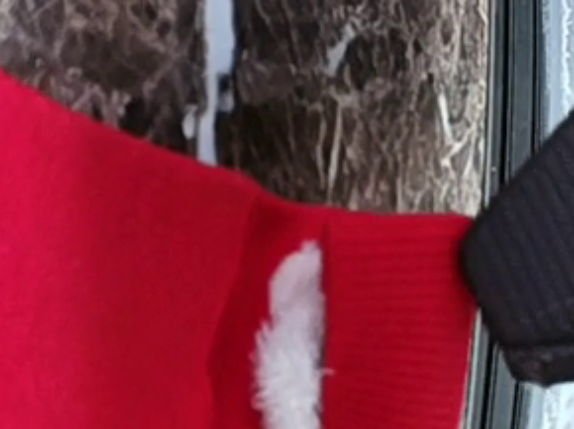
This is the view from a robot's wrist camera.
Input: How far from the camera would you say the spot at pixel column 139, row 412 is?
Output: 2.6in
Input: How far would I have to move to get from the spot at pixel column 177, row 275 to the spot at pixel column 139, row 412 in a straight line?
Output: 0.6in
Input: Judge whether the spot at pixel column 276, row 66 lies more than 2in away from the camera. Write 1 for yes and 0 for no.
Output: 1
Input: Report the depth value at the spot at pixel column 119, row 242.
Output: 2.6in
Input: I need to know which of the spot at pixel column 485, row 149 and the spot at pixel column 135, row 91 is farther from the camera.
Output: The spot at pixel column 485, row 149
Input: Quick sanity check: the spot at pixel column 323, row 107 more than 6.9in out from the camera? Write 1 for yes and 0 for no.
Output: 0
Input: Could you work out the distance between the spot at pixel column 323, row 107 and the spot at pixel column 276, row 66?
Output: 0.5in
